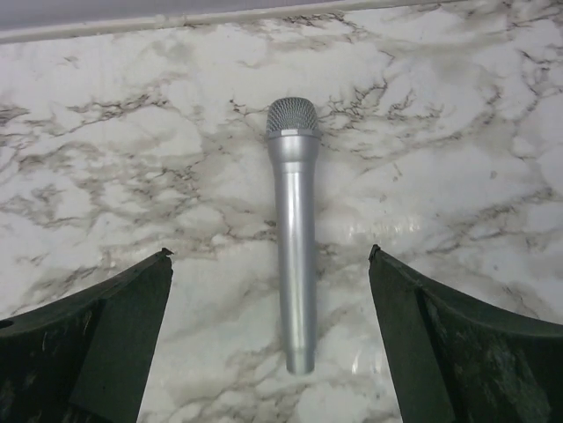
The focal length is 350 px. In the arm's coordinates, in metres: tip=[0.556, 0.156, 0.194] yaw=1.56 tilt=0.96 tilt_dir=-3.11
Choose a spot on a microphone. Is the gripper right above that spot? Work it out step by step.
Microphone: at (295, 230)
Going straight down, the gripper lands at: (288, 251)
Offset right in the image ≈ 0.006 m
Offset up in the image ≈ 0.017 m
Image right, in the arm's axes = (cos(yaw), sin(yaw)) = (cos(1.56), sin(1.56)) = (0.011, 1.000)
Image up, in the arm's axes = (-sin(yaw), cos(yaw)) = (-1.000, 0.011)
Move = offset right · image right + offset up · image up = 0.006 · (0.011, 1.000) + 0.017 · (-1.000, 0.011) = (-0.017, 0.006) m
Target = tip + move = (0.556, 0.156) + (-0.017, 0.006) = (0.539, 0.162) m
Distance to move = √((-0.017)² + 0.006²) = 0.018 m
Lined up (within 0.02 m)? 0.018 < 0.02, so yes
